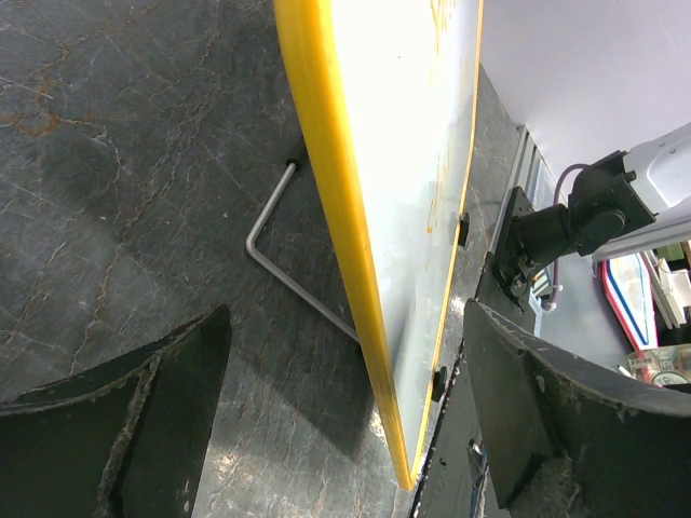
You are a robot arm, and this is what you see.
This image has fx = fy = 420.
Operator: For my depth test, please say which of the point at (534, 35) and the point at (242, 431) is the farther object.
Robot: point at (534, 35)
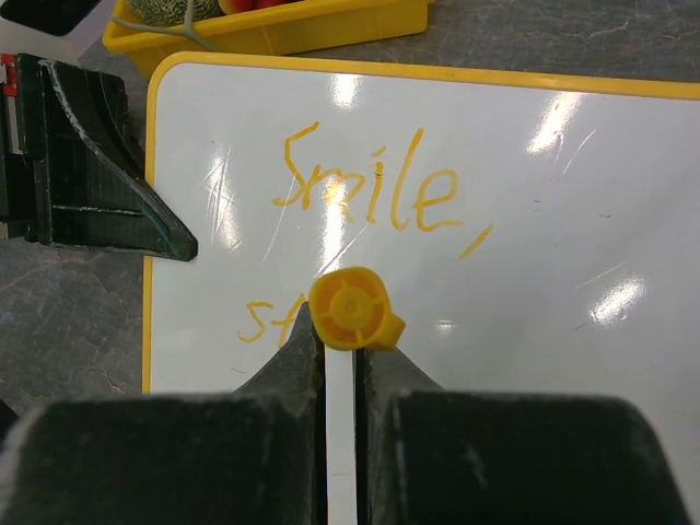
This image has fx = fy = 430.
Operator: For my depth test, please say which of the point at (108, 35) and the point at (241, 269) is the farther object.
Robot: point at (108, 35)
